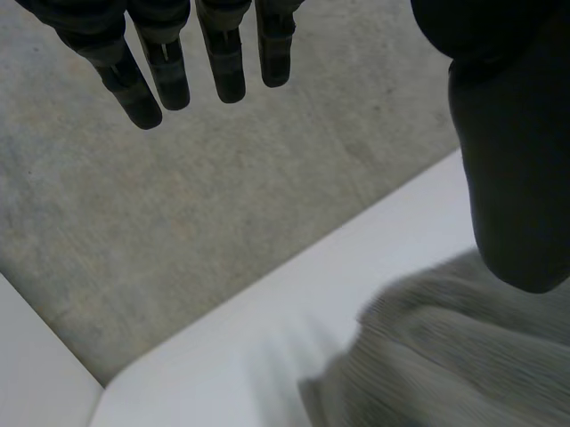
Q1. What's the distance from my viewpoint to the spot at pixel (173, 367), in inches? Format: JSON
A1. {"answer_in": 19.9}

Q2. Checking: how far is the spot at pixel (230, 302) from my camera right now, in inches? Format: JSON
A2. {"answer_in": 23.7}

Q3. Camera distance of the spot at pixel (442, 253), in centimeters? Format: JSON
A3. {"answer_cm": 41.1}

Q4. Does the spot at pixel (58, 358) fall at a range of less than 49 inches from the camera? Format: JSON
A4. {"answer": true}

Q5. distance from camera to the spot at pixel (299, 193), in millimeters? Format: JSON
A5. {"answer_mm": 620}

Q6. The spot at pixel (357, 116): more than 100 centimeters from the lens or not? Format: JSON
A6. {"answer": false}

